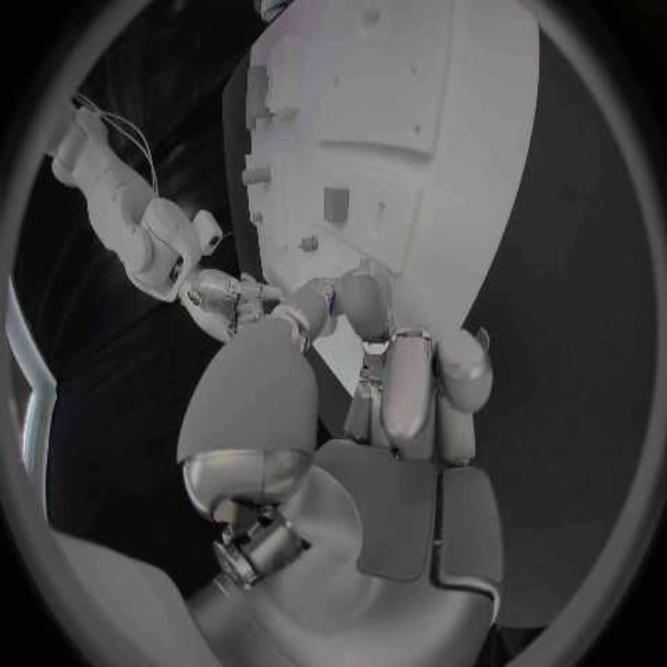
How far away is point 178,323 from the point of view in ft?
3.240

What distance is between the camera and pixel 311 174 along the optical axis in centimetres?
15.8

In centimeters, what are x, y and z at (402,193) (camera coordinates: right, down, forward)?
(4.2, -7.2, 10.3)

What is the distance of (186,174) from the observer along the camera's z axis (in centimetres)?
80.4

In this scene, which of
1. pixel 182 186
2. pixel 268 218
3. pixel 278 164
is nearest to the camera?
pixel 278 164

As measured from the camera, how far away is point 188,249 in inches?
8.26

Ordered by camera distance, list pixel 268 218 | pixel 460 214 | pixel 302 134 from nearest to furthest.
1. pixel 460 214
2. pixel 302 134
3. pixel 268 218

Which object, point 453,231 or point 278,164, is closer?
point 453,231

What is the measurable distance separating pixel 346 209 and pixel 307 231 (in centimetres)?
8.0

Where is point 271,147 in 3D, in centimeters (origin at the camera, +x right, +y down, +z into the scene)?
(-8.9, -20.9, 20.3)

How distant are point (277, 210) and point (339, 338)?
0.165 m

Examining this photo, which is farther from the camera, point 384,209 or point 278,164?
point 278,164

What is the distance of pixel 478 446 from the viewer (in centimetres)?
12.9

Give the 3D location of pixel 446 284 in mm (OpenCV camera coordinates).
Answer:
(73, -27, 110)

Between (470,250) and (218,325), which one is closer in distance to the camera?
(470,250)

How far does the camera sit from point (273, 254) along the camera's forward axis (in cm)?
31.5

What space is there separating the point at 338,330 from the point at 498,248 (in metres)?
0.179

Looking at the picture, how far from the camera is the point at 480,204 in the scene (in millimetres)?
77

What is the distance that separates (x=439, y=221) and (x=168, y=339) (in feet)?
4.621

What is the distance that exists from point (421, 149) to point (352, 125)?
0.059 metres

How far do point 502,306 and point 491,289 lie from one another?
11 millimetres

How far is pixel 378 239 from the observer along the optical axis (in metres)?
0.130

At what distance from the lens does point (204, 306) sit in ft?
0.811
